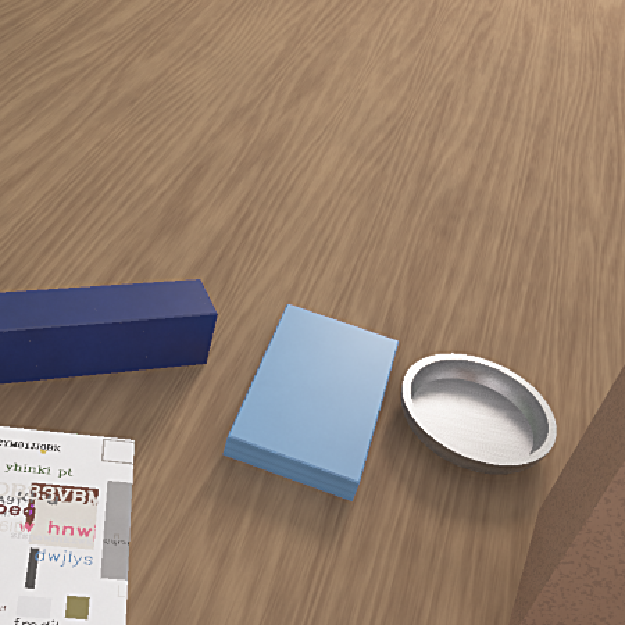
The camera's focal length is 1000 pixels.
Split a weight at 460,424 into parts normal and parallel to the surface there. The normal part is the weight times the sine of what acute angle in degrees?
About 90°
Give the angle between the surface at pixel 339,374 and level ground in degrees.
About 0°
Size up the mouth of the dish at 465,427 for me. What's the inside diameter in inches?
About 3.2 in
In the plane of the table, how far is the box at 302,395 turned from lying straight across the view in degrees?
About 77°
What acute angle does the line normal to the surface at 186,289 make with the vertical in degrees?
About 0°
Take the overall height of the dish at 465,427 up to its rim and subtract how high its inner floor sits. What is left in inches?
About 0.5 in
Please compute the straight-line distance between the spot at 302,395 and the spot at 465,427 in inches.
About 4.0 in
